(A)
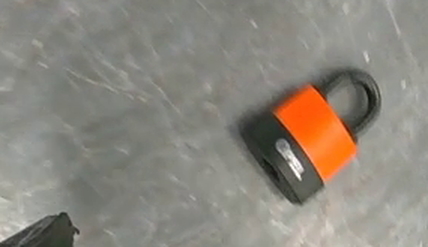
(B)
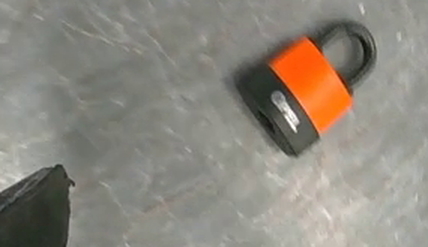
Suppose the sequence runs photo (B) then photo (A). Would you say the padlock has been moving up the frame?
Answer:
no
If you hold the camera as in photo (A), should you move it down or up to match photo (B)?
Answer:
down
